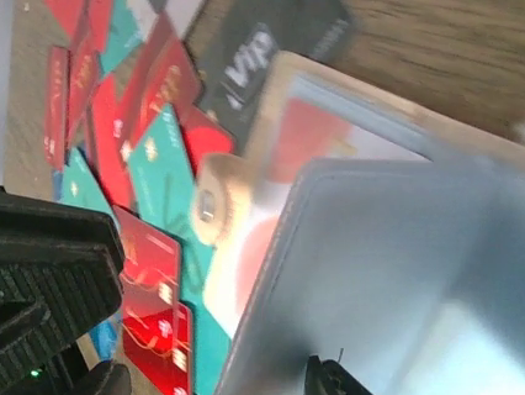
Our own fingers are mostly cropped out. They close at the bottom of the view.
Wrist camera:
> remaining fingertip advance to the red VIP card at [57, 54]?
304 millimetres
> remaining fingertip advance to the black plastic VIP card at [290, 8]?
101 millimetres
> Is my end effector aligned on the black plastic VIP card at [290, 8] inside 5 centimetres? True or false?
false
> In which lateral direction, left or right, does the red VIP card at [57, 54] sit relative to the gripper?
left
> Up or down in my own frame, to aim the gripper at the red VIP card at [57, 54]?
up
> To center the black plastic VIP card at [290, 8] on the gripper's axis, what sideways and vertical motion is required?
right by 24 millimetres, then up by 66 millimetres
